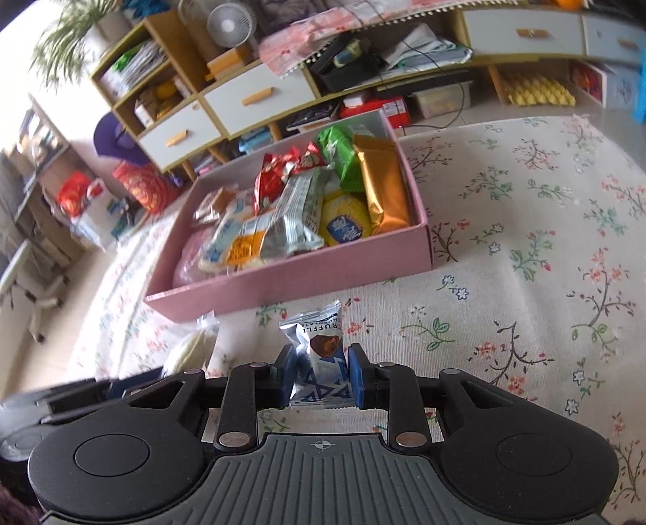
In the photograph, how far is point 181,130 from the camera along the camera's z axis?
993 millimetres

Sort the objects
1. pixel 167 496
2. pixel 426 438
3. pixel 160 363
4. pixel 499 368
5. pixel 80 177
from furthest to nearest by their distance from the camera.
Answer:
pixel 80 177
pixel 160 363
pixel 499 368
pixel 426 438
pixel 167 496

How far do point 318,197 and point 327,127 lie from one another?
122 millimetres

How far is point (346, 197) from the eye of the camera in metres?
0.25

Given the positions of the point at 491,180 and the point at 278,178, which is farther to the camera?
the point at 278,178

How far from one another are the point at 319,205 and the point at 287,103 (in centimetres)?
87.6

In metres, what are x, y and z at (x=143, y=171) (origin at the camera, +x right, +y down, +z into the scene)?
(-0.888, -0.523, 1.222)

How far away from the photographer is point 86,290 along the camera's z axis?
4.580ft

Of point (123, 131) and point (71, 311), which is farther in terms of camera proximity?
point (71, 311)

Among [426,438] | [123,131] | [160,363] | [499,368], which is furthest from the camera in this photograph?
[123,131]

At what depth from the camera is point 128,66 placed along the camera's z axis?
0.73 m

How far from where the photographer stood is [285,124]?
3.376ft

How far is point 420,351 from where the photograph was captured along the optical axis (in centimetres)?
17.7

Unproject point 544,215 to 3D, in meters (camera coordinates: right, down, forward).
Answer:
(0.176, -0.050, 0.189)

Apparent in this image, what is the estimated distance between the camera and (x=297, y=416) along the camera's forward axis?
0.18 metres

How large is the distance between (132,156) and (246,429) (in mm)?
1496

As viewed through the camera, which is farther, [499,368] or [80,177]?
[80,177]

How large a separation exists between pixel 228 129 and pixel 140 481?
1176 mm

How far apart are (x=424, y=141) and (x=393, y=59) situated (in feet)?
2.35

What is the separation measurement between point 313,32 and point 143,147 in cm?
84.4

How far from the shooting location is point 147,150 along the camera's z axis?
1062 millimetres

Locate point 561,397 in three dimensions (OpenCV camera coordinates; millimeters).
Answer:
(133, 67, 120)

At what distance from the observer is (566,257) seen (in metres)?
0.16
